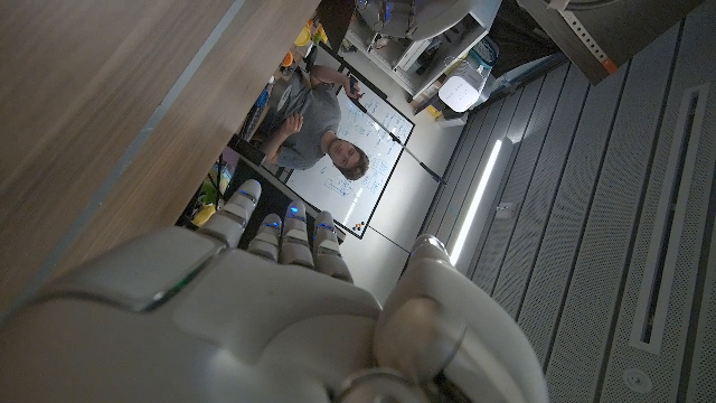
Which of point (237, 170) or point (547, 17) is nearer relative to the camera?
point (237, 170)

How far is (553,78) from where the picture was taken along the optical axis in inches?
84.47

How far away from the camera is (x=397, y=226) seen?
2.598m

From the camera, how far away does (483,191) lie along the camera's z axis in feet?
6.574

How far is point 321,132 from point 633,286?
5.489 ft

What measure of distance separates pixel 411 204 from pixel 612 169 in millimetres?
1528

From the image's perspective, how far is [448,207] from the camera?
2.472 meters

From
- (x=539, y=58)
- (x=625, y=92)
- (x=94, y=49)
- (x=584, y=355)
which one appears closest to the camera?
(x=94, y=49)

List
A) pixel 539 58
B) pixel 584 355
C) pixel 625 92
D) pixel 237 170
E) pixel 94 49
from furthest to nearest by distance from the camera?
pixel 539 58 > pixel 625 92 > pixel 584 355 > pixel 237 170 > pixel 94 49

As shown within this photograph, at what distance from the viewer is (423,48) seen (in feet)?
7.487

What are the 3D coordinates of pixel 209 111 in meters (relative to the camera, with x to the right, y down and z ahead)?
(-0.214, -0.133, 0.370)

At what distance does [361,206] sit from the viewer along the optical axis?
90.90 inches

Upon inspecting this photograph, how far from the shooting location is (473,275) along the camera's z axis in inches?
72.06

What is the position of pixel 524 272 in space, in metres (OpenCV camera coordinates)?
(1.046, 0.368, 1.518)

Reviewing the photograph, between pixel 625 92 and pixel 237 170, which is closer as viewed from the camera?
pixel 237 170

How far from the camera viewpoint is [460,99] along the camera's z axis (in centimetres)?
218.8

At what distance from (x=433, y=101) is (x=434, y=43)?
47.6cm

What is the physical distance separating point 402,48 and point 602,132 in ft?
5.682

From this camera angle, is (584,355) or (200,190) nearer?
(200,190)

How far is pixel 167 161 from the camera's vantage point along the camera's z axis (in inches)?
13.03

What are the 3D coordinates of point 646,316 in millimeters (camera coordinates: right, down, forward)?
(1163, 399, 985)

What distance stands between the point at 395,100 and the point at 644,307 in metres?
2.237

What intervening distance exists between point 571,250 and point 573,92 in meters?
1.249
